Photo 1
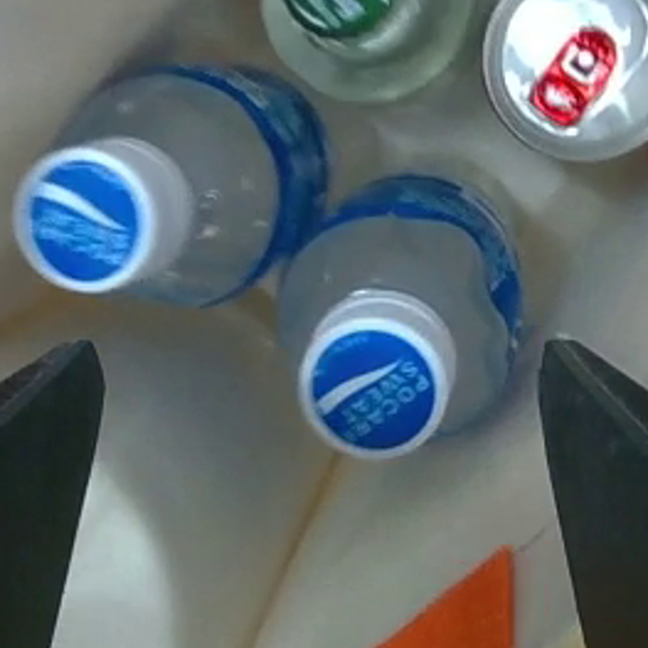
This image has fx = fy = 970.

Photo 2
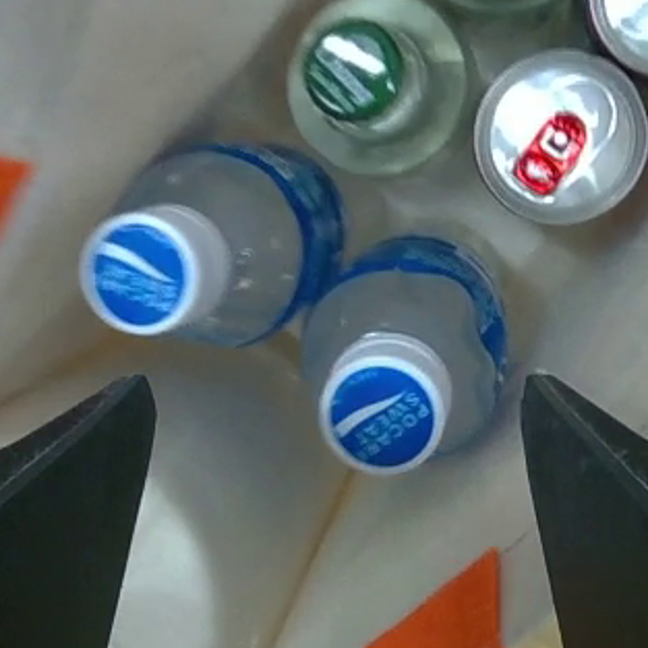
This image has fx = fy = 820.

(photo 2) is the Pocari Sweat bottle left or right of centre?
left
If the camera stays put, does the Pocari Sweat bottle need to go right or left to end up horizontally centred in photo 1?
right
